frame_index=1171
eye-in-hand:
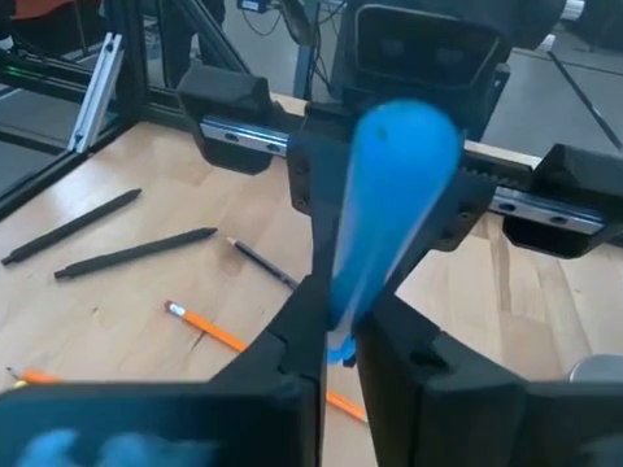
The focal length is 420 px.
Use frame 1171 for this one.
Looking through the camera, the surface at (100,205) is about 41.5 centimetres away.
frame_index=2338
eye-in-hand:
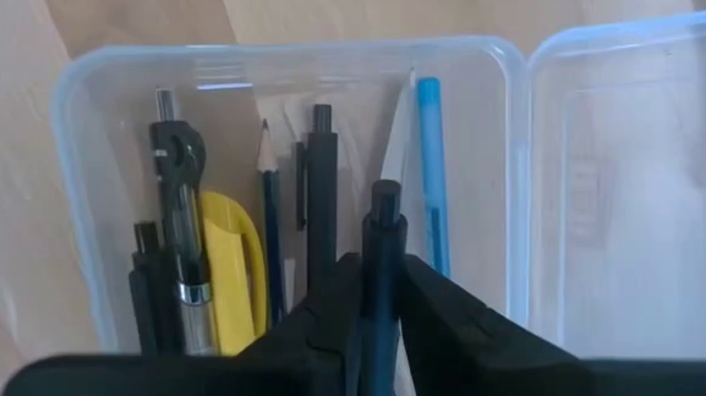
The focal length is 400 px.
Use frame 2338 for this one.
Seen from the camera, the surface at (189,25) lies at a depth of 11.5 centimetres.
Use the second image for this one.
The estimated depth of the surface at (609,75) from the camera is 17.3 centimetres.
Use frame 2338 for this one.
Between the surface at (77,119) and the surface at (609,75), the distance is 20.1 centimetres.
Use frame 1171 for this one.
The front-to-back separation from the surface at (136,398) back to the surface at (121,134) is 49.4 centimetres.
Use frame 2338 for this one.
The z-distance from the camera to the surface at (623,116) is 17.9 centimetres.
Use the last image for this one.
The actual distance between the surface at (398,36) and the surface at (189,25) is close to 6.8 centimetres.
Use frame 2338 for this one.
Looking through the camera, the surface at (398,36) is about 13.8 centimetres away.
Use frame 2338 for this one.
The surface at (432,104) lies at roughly 14.0 centimetres from the camera.
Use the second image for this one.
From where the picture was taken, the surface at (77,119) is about 10.8 centimetres away.
